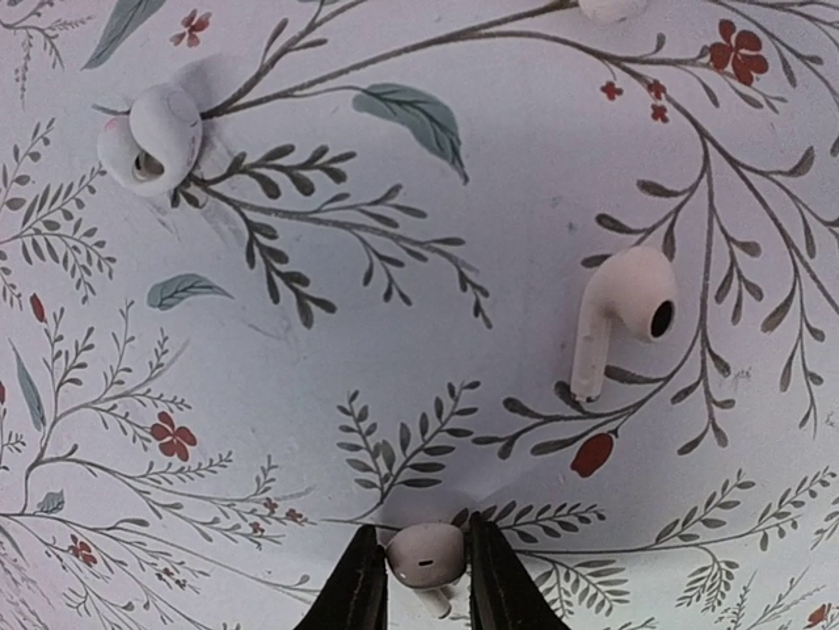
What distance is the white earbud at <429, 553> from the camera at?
0.090 meters.
